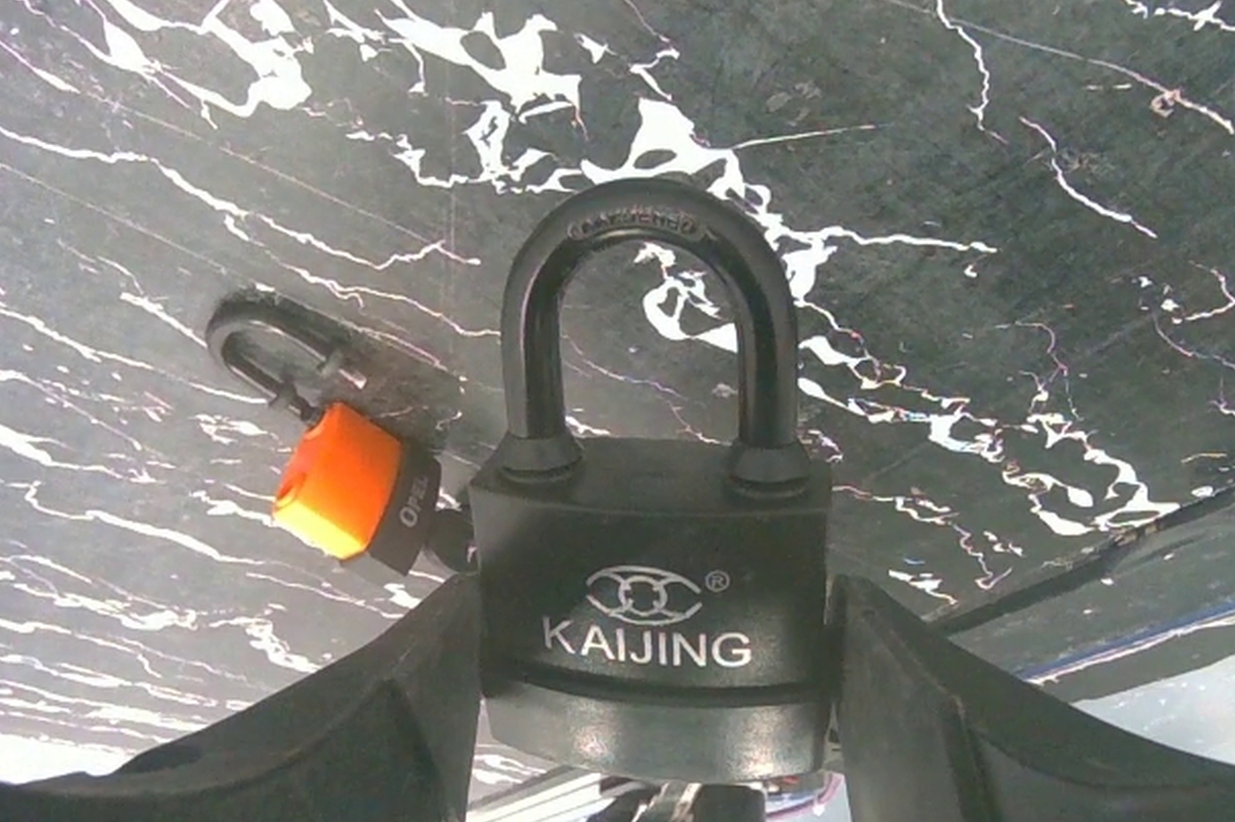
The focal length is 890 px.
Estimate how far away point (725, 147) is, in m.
0.198
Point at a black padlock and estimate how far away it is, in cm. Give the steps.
Location: (656, 654)
Edge pixels: (639, 179), (660, 777)
Size in pixels = √((660 - 639)² + (777 - 179)²) = 598 px
True size ≈ 8.8 cm
Depth = focal length · true size / size in pixels = 890 · 8.8 / 598 = 13.1 cm
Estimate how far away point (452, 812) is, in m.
0.114
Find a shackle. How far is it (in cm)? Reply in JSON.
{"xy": [643, 208], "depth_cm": 11.4}
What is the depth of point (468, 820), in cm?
75.1
